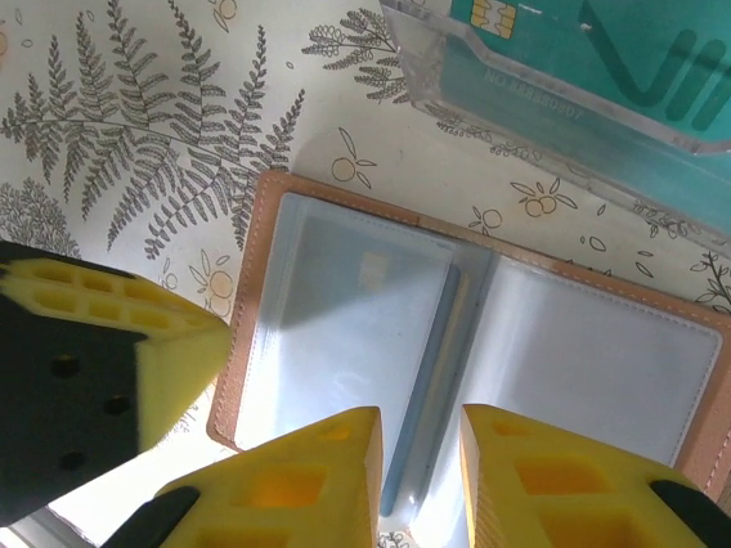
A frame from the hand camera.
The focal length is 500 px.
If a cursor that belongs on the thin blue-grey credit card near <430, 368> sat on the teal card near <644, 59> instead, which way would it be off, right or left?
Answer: right
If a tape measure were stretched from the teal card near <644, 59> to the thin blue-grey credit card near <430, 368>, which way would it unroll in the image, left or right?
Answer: left
